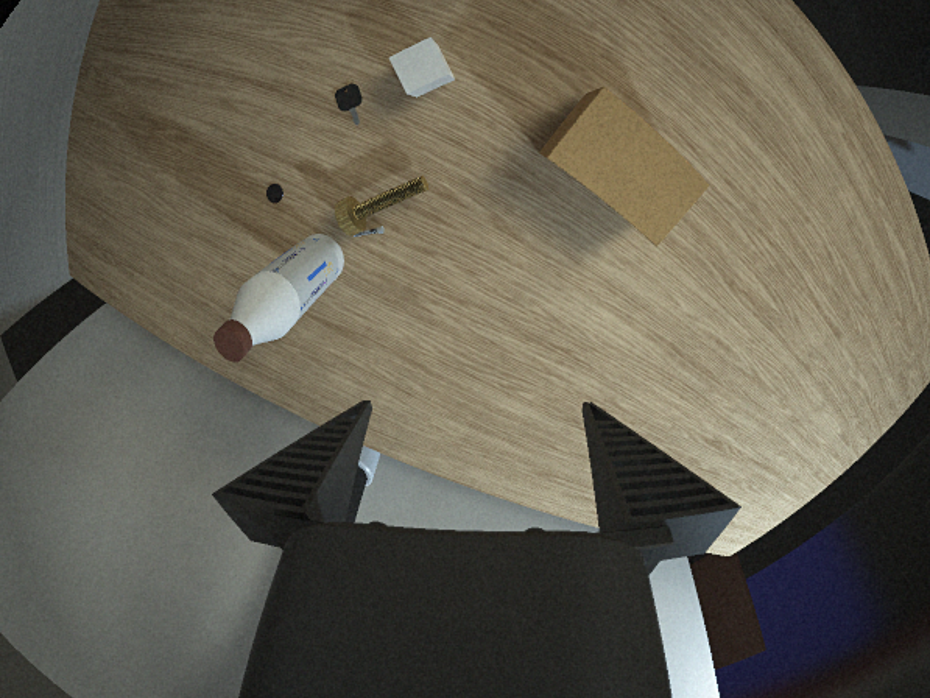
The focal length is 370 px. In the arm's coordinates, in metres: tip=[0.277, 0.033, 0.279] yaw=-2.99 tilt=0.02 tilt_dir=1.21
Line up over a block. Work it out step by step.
Block: at (421, 67)
Spot straight below the gripper: (494, 223)
Offset right in the picture ≈ -0.059 m
Offset up in the picture ≈ 0.153 m
Picture right, in the arm's axes = (cos(yaw), sin(yaw)) = (cos(-2.99), sin(-2.99)) = (-0.989, -0.151)
Picture up, in the arm's axes = (-sin(yaw), cos(yaw)) = (0.151, -0.989)
Move = offset right · picture right + offset up · picture up = -0.059 · (-0.989, -0.151) + 0.153 · (0.151, -0.989) = (0.081, -0.142) m
Target = tip + move = (0.277, 0.033) + (0.081, -0.142) = (0.358, -0.109) m
Distance to move = √(0.081² + (-0.142)²) = 0.163 m
Lined up before the move (within 0.02 m)? 0.163 ≥ 0.02, so no
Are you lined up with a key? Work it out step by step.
Key: at (349, 100)
Spot straight below the gripper: (494, 223)
Offset right in the picture ≈ -0.137 m
Offset up in the picture ≈ 0.136 m
Picture right, in the arm's axes = (cos(yaw), sin(yaw)) = (cos(-2.99), sin(-2.99)) = (-0.989, -0.151)
Picture up, in the arm's axes = (-sin(yaw), cos(yaw)) = (0.151, -0.989)
Move = offset right · picture right + offset up · picture up = -0.137 · (-0.989, -0.151) + 0.136 · (0.151, -0.989) = (0.156, -0.114) m
Target = tip + move = (0.277, 0.033) + (0.156, -0.114) = (0.433, -0.081) m
Distance to move = √(0.156² + (-0.114)²) = 0.193 m
Lined up (within 0.02 m)? 0.193 ≥ 0.02, so no
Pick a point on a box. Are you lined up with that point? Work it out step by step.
Box: at (625, 164)
Spot straight below the gripper: (494, 223)
Offset right in the picture ≈ 0.103 m
Offset up in the picture ≈ 0.073 m
Picture right, in the arm's axes = (cos(yaw), sin(yaw)) = (cos(-2.99), sin(-2.99)) = (-0.989, -0.151)
Picture up, in the arm's axes = (-sin(yaw), cos(yaw)) = (0.151, -0.989)
Move = offset right · picture right + offset up · picture up = 0.103 · (-0.989, -0.151) + 0.073 · (0.151, -0.989) = (-0.091, -0.088) m
Target = tip + move = (0.277, 0.033) + (-0.091, -0.088) = (0.186, -0.055) m
Distance to move = √((-0.091)² + (-0.088)²) = 0.127 m
Lined up (within 0.02 m)? 0.127 ≥ 0.02, so no
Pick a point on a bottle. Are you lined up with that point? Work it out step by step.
Bottle: at (279, 295)
Spot straight below the gripper: (494, 223)
Offset right in the picture ≈ -0.170 m
Offset up in the picture ≈ -0.014 m
Picture right, in the arm's axes = (cos(yaw), sin(yaw)) = (cos(-2.99), sin(-2.99)) = (-0.989, -0.151)
Picture up, in the arm's axes = (-sin(yaw), cos(yaw)) = (0.151, -0.989)
Move = offset right · picture right + offset up · picture up = -0.170 · (-0.989, -0.151) + (-0.014) · (0.151, -0.989) = (0.166, 0.040) m
Target = tip + move = (0.277, 0.033) + (0.166, 0.040) = (0.443, 0.073) m
Distance to move = √(0.166² + 0.040²) = 0.171 m
Lined up (within 0.02 m)? 0.171 ≥ 0.02, so no
